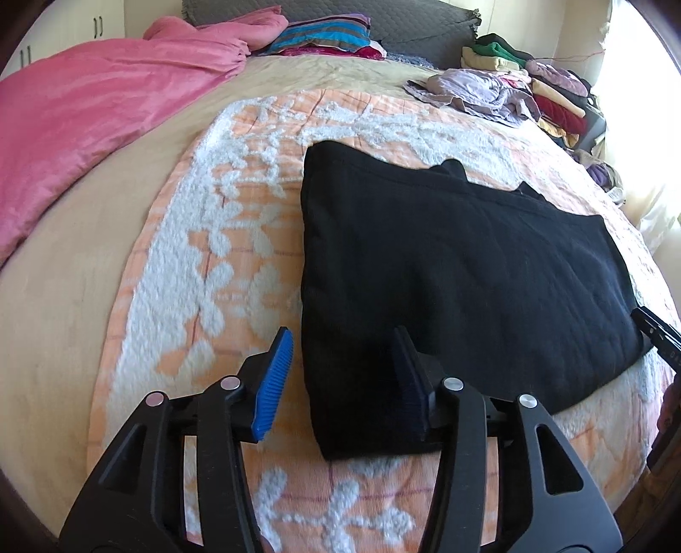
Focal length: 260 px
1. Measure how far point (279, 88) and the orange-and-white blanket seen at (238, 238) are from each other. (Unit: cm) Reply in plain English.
Just about 54.6 centimeters.
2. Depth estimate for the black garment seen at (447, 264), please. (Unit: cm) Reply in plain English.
It's about 15.3 centimeters away.
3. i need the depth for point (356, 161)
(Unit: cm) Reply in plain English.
Close to 19.1 centimeters.
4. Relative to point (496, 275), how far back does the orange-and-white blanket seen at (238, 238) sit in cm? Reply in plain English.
by 3.1 centimeters
